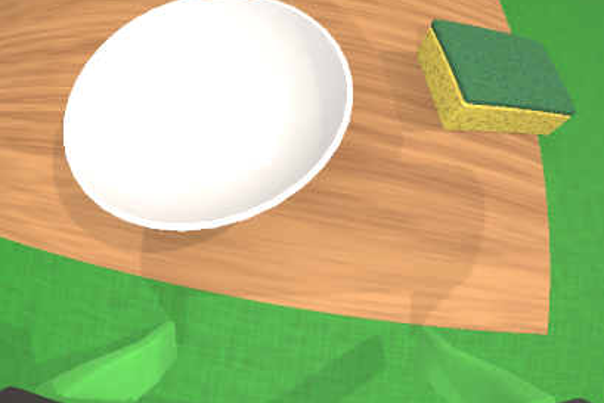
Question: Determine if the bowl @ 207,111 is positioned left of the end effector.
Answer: Yes

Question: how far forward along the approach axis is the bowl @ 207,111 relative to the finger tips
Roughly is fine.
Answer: 47 mm

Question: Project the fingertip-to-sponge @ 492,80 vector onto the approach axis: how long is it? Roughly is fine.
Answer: 32 mm

